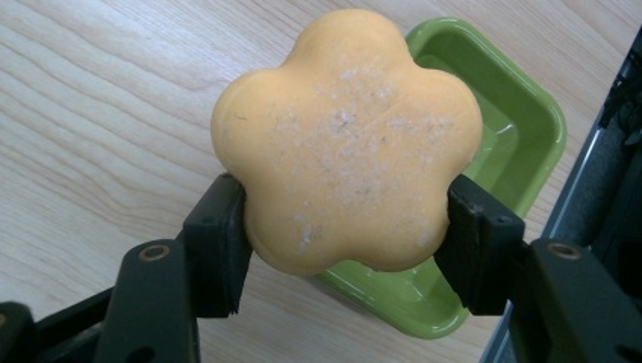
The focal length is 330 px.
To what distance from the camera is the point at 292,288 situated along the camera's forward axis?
168 millimetres

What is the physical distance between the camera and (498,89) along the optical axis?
16.3cm

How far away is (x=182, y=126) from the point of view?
0.16 m

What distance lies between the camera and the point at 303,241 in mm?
75

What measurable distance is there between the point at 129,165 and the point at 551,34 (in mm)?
247

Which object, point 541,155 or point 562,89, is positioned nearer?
point 541,155

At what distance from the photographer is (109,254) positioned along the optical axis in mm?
151

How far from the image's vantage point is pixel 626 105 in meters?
0.96

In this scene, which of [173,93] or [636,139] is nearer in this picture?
[173,93]

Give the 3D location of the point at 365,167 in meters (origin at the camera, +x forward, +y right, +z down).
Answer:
(0.072, 0.010, -0.003)

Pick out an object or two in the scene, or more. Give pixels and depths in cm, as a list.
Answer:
- green rectangular soap dish (500, 136): 18.2 cm

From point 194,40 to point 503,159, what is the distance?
0.17 metres

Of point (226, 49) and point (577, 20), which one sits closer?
point (226, 49)

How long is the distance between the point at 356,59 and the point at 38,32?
0.526 feet

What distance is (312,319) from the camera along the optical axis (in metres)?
0.17

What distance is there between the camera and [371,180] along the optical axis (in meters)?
0.07

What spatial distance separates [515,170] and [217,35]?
16.6 centimetres

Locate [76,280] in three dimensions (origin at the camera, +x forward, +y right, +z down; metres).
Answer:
(0.148, -0.111, 0.045)
